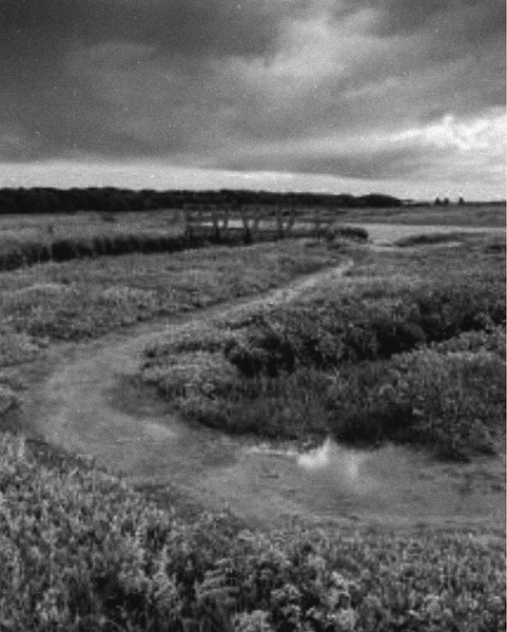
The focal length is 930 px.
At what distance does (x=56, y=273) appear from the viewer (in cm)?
4562

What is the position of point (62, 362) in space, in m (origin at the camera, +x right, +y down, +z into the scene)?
(-5.07, 1.24, 24.73)

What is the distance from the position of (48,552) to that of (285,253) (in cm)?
5236

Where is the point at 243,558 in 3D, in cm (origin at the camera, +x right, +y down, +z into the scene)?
(-10, 243, 934)

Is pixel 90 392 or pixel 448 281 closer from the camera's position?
pixel 90 392

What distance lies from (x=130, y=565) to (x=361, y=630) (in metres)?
2.26

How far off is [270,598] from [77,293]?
28832 mm

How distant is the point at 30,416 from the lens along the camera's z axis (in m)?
18.8

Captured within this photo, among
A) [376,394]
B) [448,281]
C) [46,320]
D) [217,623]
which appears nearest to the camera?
[217,623]

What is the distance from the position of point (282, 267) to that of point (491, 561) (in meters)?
42.2

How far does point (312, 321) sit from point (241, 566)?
18.4m

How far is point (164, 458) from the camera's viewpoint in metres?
16.2

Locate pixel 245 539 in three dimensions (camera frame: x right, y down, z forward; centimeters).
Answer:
(-8, 238, 994)

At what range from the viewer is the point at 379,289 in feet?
116

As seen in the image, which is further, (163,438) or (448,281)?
(448,281)

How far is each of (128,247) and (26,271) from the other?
16193 mm

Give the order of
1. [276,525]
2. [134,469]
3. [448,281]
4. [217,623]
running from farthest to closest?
[448,281] → [134,469] → [276,525] → [217,623]

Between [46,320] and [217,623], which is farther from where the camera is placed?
[46,320]

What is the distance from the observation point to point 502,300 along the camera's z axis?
33500 mm

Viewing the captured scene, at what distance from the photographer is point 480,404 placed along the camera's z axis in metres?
19.3

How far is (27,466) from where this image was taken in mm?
12477

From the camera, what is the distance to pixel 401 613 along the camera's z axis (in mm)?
8570

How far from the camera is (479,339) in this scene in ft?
88.3
